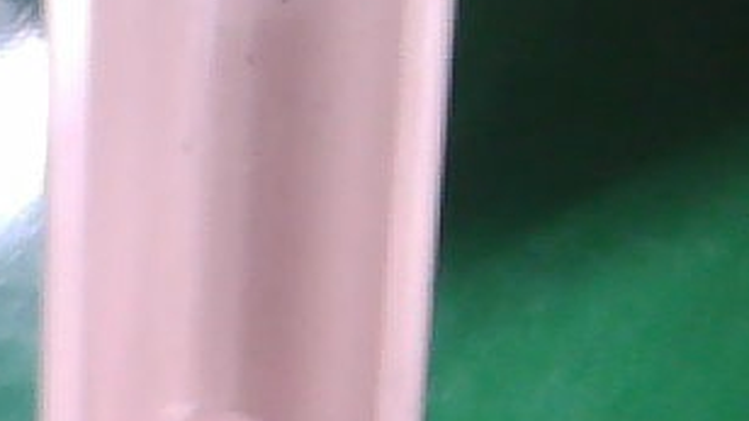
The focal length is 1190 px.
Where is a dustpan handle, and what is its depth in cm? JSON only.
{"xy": [244, 244], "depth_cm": 11.4}
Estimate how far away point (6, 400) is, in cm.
19.8
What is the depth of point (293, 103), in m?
0.11
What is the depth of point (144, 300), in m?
0.11
